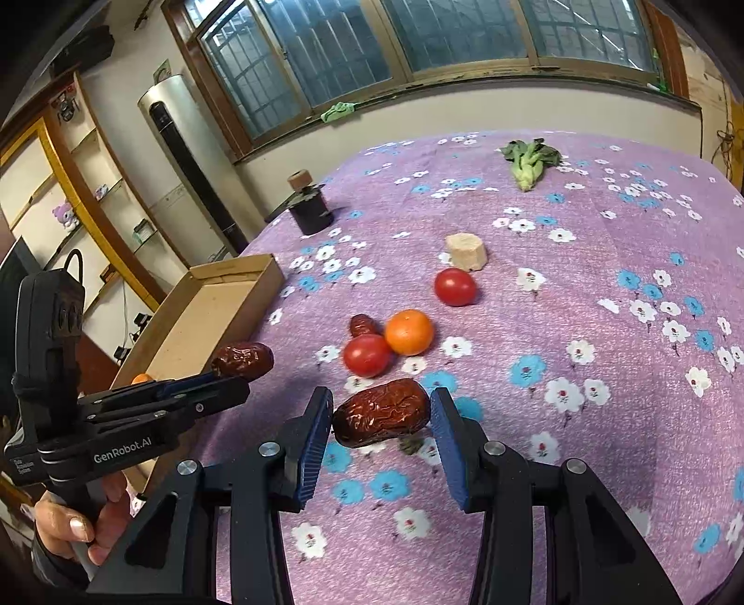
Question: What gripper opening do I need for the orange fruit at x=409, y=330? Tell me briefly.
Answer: My estimate is 32 mm.

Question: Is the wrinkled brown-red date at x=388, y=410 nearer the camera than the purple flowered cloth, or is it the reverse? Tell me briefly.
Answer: The wrinkled brown-red date sits closer.

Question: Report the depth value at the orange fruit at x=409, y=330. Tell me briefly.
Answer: Depth: 189 mm.

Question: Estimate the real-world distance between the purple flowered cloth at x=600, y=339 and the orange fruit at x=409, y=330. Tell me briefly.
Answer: 135 mm

